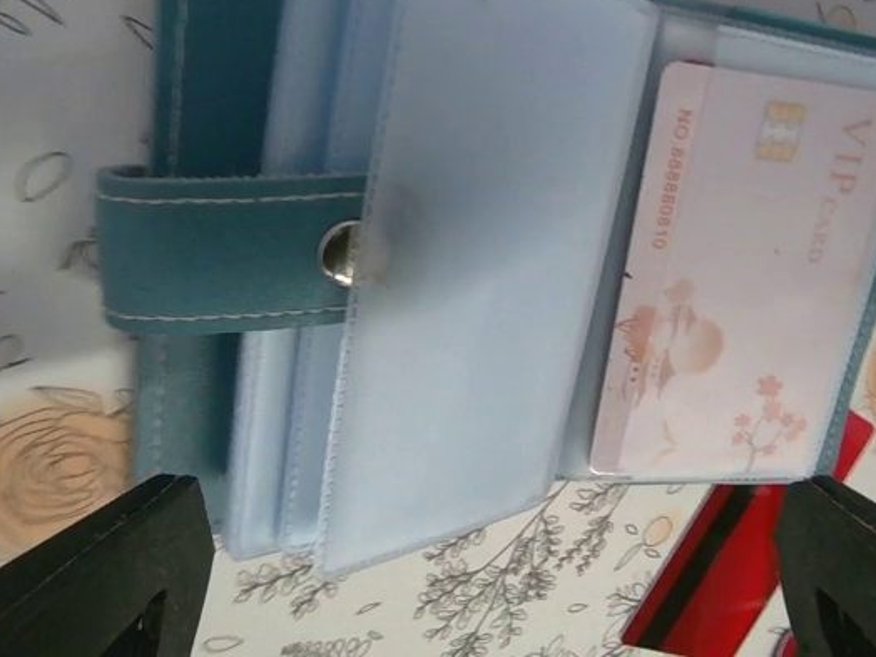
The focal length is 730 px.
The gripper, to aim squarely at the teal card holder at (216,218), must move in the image up.
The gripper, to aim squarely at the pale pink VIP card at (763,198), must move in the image up.
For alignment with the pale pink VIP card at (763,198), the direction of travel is right.
